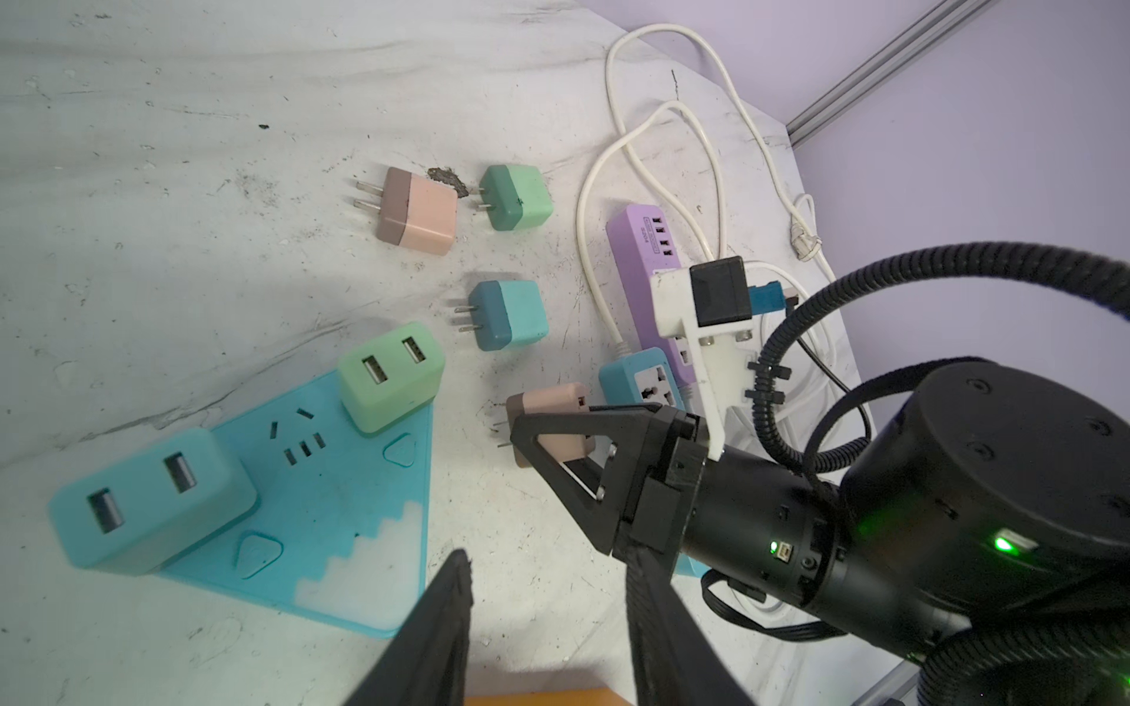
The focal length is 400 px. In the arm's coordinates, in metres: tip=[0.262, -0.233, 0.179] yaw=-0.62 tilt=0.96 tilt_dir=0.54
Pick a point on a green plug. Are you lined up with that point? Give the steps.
Green plug: pixel (390, 371)
Where the gripper would land if it went straight down: (432, 551)
Offset right in the picture ~ -0.034 m
Offset up in the picture ~ 0.067 m
Picture right, in the arm's axes = (cos(yaw), sin(yaw)) = (cos(-0.62), sin(-0.62)) = (0.814, -0.581)
Picture up, in the arm's axes = (-sin(yaw), cos(yaw)) = (0.581, 0.814)
Move = offset right * picture right + offset up * picture up = -0.034 * (0.814, -0.581) + 0.067 * (0.581, 0.814) = (0.011, 0.074) m
Target = tip + move = (0.262, -0.233) + (0.011, 0.074) = (0.273, -0.159) m
Distance to move = sqrt(0.011**2 + 0.074**2) = 0.075 m
Lined up (within 0.02 m)? 0.075 >= 0.02, so no
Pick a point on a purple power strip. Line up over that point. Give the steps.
Purple power strip: pixel (645, 253)
Where the gripper would land if it went straight down: (432, 551)
Offset right in the picture ~ 0.165 m
Offset up in the picture ~ 0.217 m
Picture right, in the arm's axes = (cos(yaw), sin(yaw)) = (cos(-0.62), sin(-0.62)) = (0.814, -0.581)
Picture up, in the arm's axes = (-sin(yaw), cos(yaw)) = (0.581, 0.814)
Move = offset right * picture right + offset up * picture up = 0.165 * (0.814, -0.581) + 0.217 * (0.581, 0.814) = (0.260, 0.081) m
Target = tip + move = (0.262, -0.233) + (0.260, 0.081) = (0.522, -0.152) m
Distance to move = sqrt(0.260**2 + 0.081**2) = 0.272 m
Already lined up (within 0.02 m)? 0.272 >= 0.02, so no
